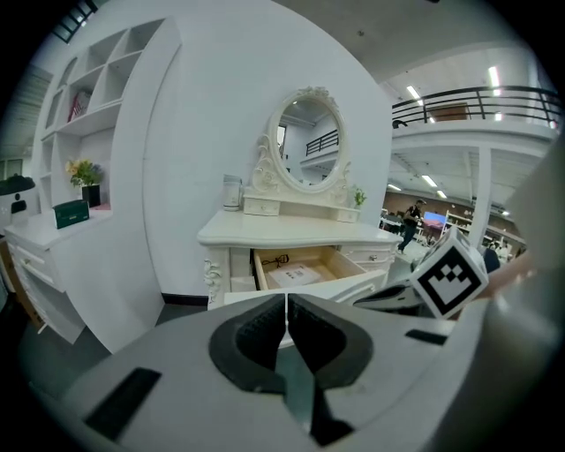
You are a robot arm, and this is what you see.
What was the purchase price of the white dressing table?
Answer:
The photo cannot show its price.
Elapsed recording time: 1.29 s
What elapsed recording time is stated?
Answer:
The stated elapsed recording time is 1.29 s.
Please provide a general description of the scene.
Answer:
A white, ornately carved dressing table with a mirror stands against a pale wall, and one of its drawers is open. A white shelving unit holding a plant with yellow flowers is on the left, while a large room with an upper railing is visible on the right. Black gripper fingers appear in the foreground.
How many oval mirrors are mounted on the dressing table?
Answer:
There is one oval mirror on the dressing table.
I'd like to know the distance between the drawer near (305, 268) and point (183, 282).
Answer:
Just about 85.5 centimetres.
